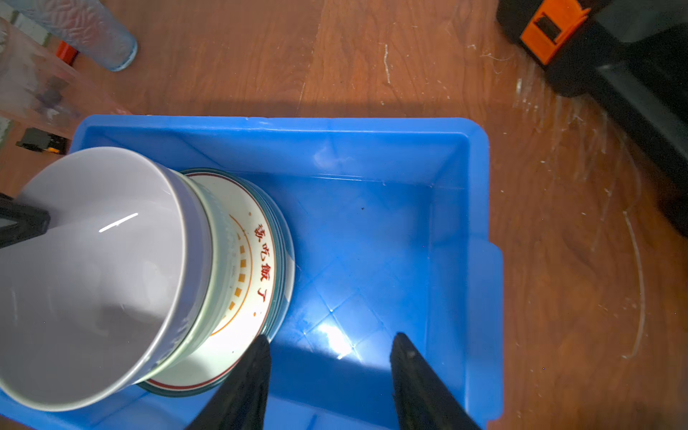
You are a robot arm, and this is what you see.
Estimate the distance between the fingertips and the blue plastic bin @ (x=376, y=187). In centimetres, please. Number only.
18.8

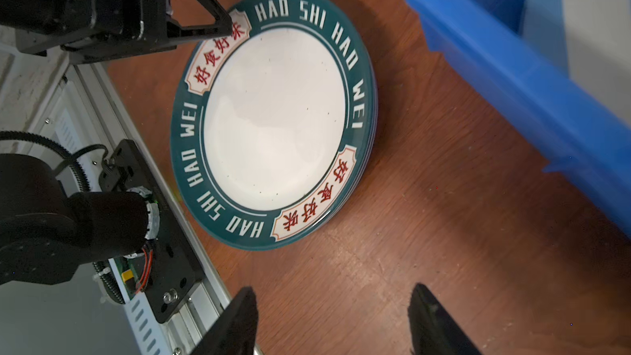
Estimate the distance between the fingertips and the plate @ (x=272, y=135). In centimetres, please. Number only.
16.0

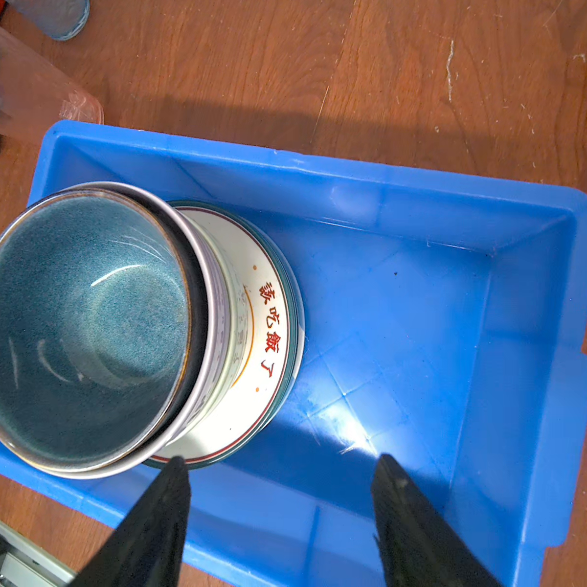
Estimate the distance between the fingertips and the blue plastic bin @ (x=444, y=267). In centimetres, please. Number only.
22.7

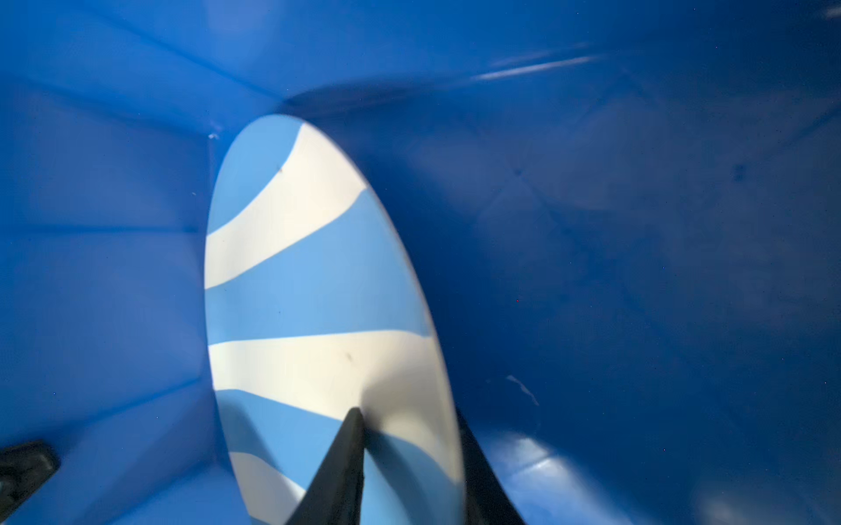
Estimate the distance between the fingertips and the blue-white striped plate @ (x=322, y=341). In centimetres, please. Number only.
4.0

